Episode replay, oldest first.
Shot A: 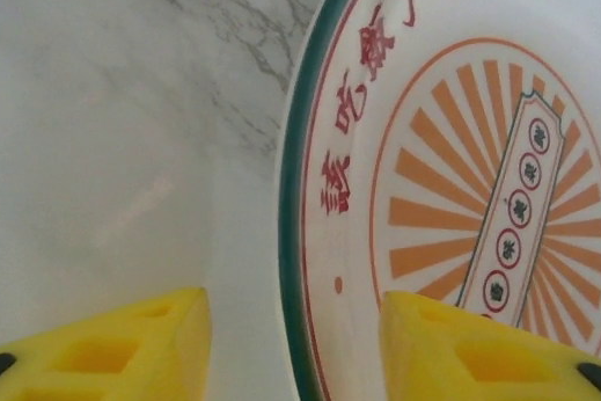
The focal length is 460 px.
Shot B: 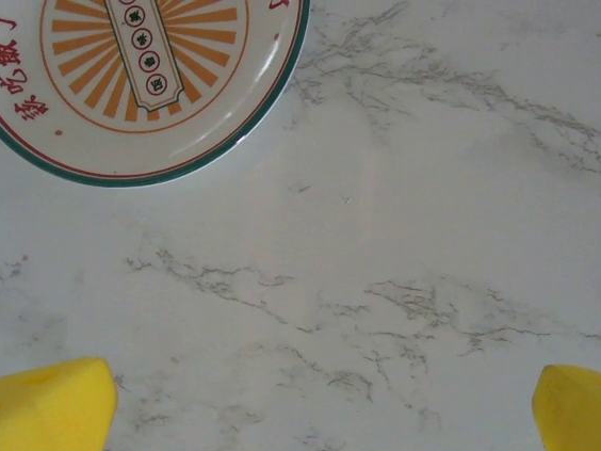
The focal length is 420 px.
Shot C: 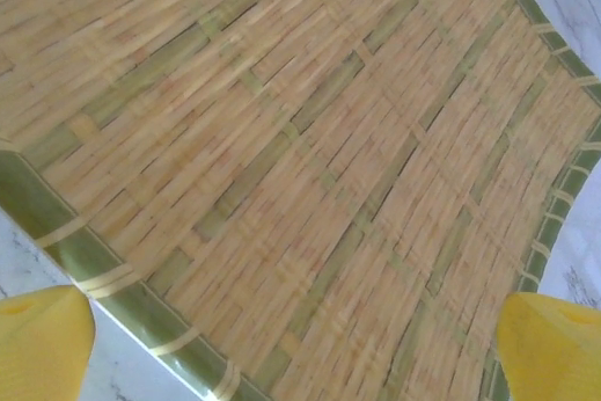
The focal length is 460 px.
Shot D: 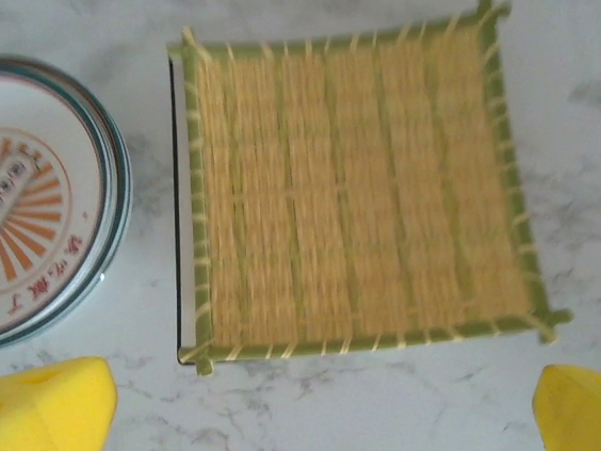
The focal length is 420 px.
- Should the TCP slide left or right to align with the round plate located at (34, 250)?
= left
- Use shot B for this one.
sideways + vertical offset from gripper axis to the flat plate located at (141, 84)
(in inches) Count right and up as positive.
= (-4.2, 1.6)
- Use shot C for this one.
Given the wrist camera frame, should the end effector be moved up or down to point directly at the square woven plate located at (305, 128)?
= up
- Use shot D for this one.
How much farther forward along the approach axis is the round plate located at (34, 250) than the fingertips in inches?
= 6.2
